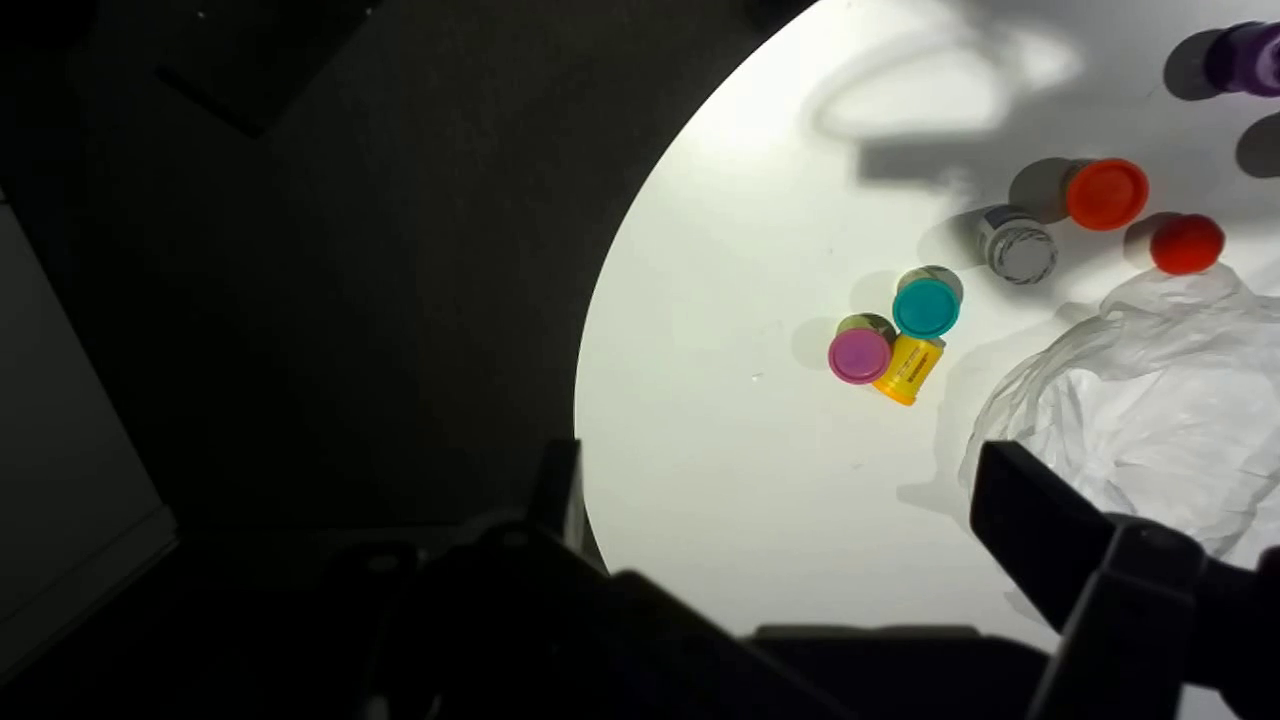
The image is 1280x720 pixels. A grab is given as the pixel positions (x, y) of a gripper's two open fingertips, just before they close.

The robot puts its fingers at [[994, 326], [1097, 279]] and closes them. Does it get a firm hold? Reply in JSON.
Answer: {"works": false, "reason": "misses"}

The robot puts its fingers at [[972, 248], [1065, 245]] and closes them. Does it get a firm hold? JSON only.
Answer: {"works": true}

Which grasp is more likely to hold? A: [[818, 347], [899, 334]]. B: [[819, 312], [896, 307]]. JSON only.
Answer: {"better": "A", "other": "slips"}

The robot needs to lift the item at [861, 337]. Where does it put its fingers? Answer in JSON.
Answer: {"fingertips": [[817, 345], [901, 343]]}

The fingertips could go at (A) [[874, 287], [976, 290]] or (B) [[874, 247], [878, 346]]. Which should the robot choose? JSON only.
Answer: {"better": "A", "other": "slips"}

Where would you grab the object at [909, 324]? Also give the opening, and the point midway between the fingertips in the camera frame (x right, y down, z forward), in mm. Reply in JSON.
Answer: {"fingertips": [[873, 291], [967, 320]], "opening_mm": 81, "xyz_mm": [234, -50, 624]}

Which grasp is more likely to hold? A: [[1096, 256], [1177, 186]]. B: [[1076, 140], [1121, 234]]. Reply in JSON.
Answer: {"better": "B", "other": "slips"}

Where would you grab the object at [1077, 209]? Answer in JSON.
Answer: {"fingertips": [[1065, 229], [1146, 159]]}

